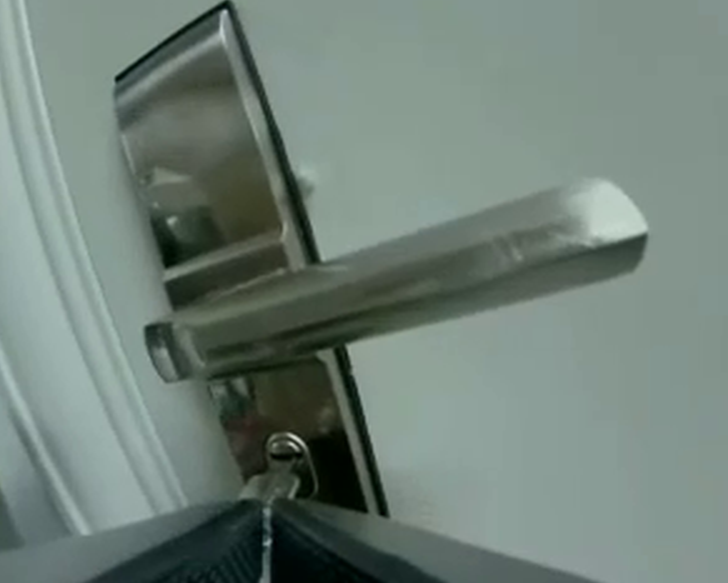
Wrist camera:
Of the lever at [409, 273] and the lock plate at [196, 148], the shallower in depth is the lever.
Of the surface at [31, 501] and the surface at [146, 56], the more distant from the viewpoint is the surface at [31, 501].
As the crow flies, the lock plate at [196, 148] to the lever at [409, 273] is 11 cm.
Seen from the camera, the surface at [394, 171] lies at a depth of 14 cm.
